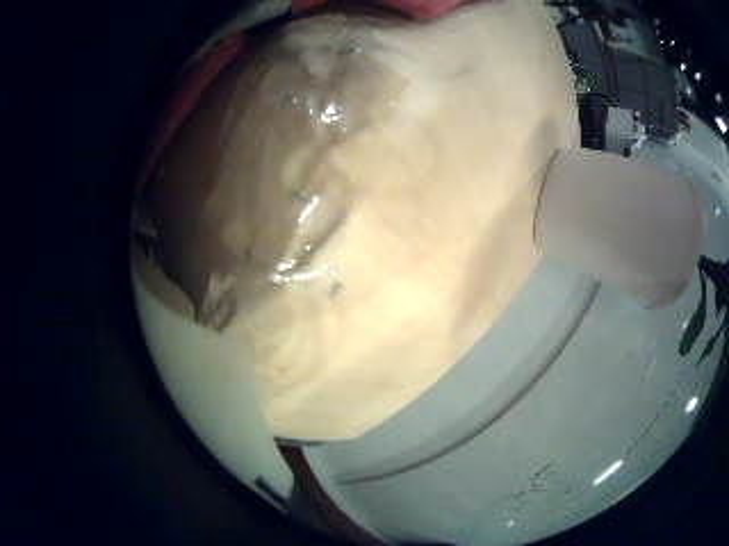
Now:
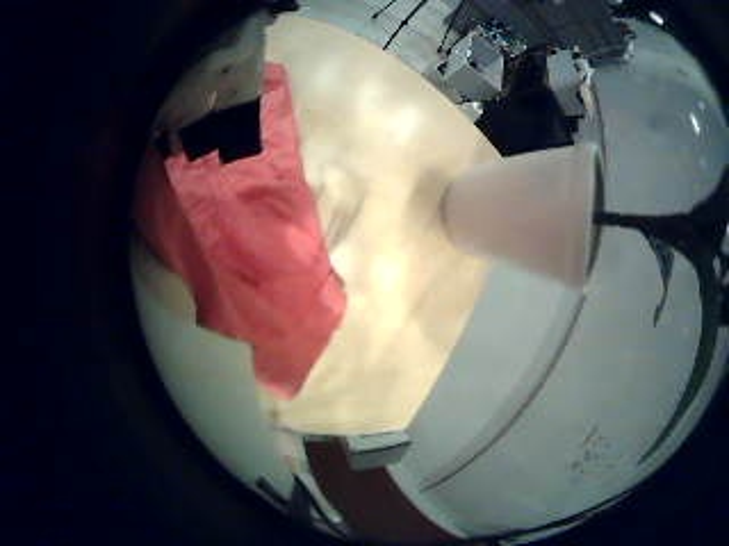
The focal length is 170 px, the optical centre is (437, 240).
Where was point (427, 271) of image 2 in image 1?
[504, 241]
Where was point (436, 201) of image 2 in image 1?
[546, 156]
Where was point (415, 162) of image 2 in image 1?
[547, 100]
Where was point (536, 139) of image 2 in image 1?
hidden
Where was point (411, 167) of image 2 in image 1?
[544, 100]
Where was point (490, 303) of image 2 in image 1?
hidden
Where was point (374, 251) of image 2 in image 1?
[478, 163]
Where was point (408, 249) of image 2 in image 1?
[508, 193]
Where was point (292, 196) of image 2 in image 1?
moved
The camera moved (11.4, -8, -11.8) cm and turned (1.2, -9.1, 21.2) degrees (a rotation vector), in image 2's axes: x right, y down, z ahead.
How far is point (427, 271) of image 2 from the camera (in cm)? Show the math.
Match in image 1: (504, 241)
Lens distortion: small
With the camera's turn undone = (504, 241) rotated by (-1.2, 9.1, -21.2) degrees = (533, 213)
Parallax in x = 533 - 427 = 106 px
Pixels from centre = 533 - 437 = 96 px
Depth = (focal length * move right - pixels from centre * move ahead) / parallax = (170 * 11.4 - 96 * (-11.8)) / 106 = (1938 - (-1132.8)) / 106 = 3070.8 / 106 = 29.0 cm
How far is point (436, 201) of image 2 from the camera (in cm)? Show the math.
Match in image 1: (546, 156)
Lens distortion: too large to triangulate
Depth by eye: about 27.3 cm
